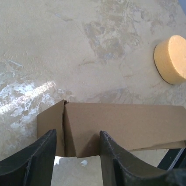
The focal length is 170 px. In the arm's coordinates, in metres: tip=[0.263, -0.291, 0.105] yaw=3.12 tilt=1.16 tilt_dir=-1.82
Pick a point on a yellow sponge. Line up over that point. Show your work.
Yellow sponge: pixel (176, 59)
Spot straight below the gripper: (77, 134)
Offset right in the picture ≈ 0.254 m
Offset up in the picture ≈ 0.175 m
Picture right, in the arm's axes = (cos(yaw), sin(yaw)) = (cos(3.12), sin(3.12)) = (-1.000, 0.022)
Picture up, in the arm's axes = (-sin(yaw), cos(yaw)) = (-0.022, -1.000)
Move = offset right * picture right + offset up * picture up = 0.254 * (-1.000, 0.022) + 0.175 * (-0.022, -1.000) = (-0.258, -0.169) m
Goal = tip + move = (0.263, -0.291) + (-0.258, -0.169) = (0.005, -0.460) m
Length of the move = sqrt((-0.258)^2 + (-0.169)^2) = 0.308 m
Lined up already (within 0.02 m)? 0.308 >= 0.02, so no
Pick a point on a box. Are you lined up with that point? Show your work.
Box: pixel (128, 124)
Spot straight below the gripper: (77, 134)
Offset right in the picture ≈ 0.055 m
Offset up in the picture ≈ 0.012 m
Picture right, in the arm's axes = (cos(yaw), sin(yaw)) = (cos(3.12), sin(3.12)) = (-1.000, 0.022)
Picture up, in the arm's axes = (-sin(yaw), cos(yaw)) = (-0.022, -1.000)
Move = offset right * picture right + offset up * picture up = 0.055 * (-1.000, 0.022) + 0.012 * (-0.022, -1.000) = (-0.055, -0.011) m
Goal = tip + move = (0.263, -0.291) + (-0.055, -0.011) = (0.208, -0.302) m
Length of the move = sqrt((-0.055)^2 + (-0.011)^2) = 0.056 m
Lined up (within 0.02 m)? 0.056 >= 0.02, so no
